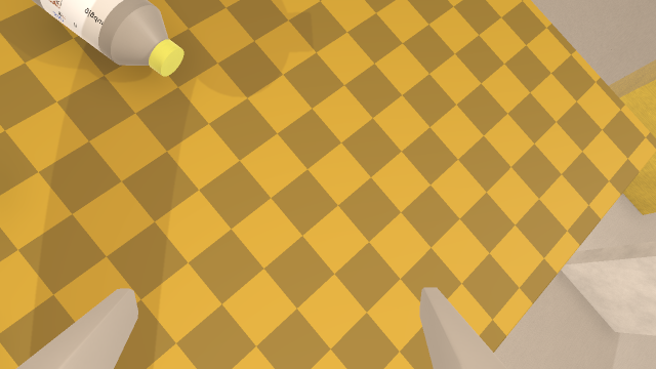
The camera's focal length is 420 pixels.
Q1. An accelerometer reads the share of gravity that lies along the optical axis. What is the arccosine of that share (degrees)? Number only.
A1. 20

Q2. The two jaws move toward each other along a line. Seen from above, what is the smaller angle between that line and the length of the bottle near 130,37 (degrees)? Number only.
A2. 35

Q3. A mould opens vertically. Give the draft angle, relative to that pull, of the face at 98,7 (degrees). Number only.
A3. 69

